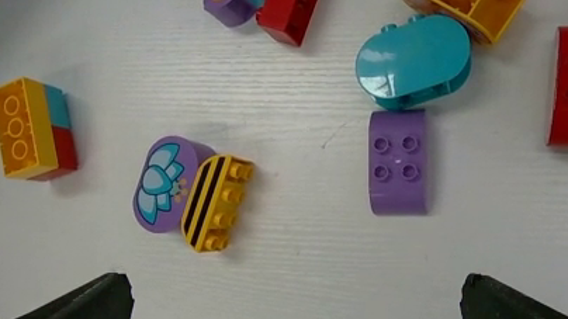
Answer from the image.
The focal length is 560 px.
Held up as a printed transparency and seen from its printed side, which side of the yellow black-striped brick seen at (218, 201) would the rounded teal brick seen at (414, 62) be on, left or right?
Right
To extend this photo's scene beyond the gripper, continuing away from the yellow black-striped brick seen at (218, 201), should I add canvas on the left or right edge?
Right
If the picture were flipped upside down, would the purple four-stud brick seen at (401, 163) be above the rounded teal brick seen at (414, 62)?
Yes
To centre the purple four-stud brick seen at (401, 163) in the photo, should the camera be panned right or left?
Right
Say someone nudges the purple four-stud brick seen at (401, 163) straight away from the middle of the picture. Would it slide right or left?
Right
